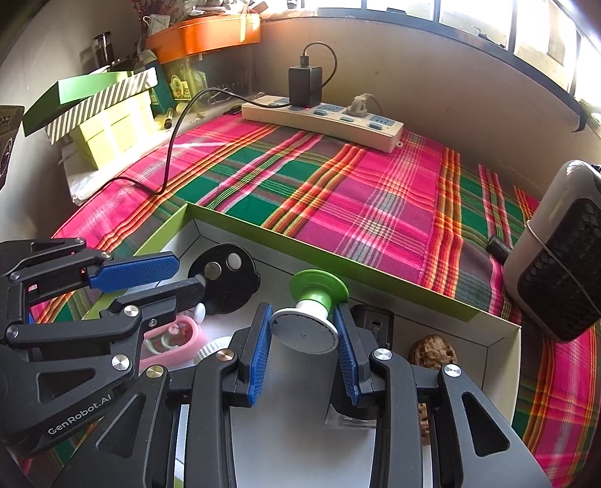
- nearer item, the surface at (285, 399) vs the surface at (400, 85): surface at (285, 399)
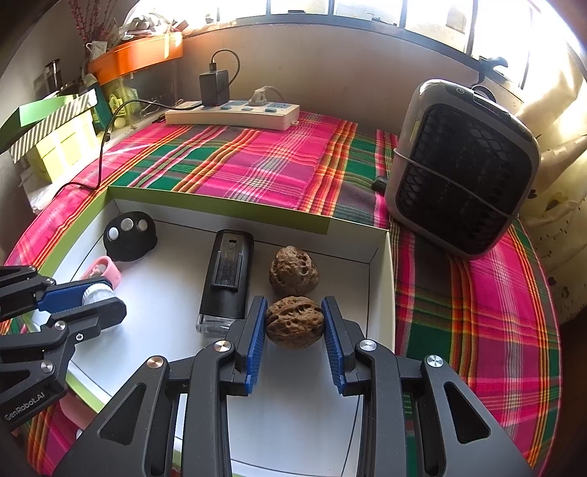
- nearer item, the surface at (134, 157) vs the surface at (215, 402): surface at (215, 402)
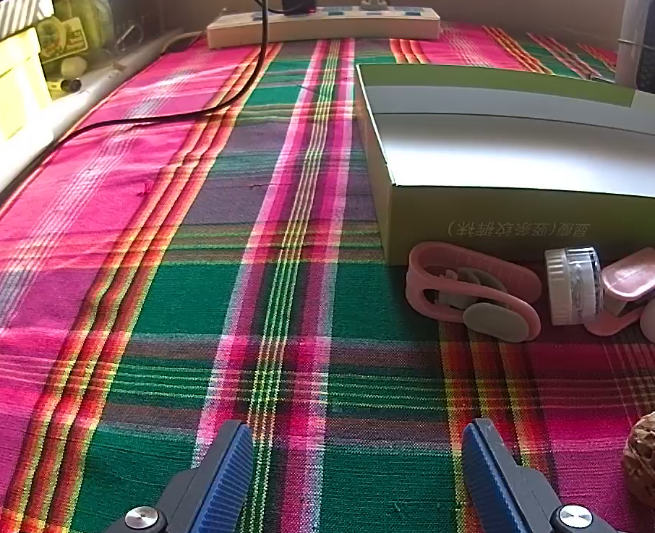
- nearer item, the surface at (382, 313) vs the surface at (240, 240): surface at (382, 313)
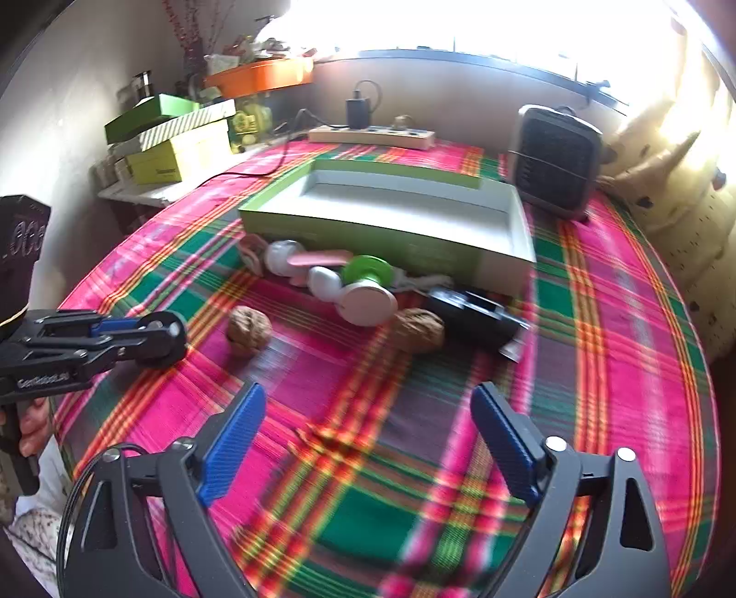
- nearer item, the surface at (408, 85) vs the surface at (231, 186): surface at (231, 186)
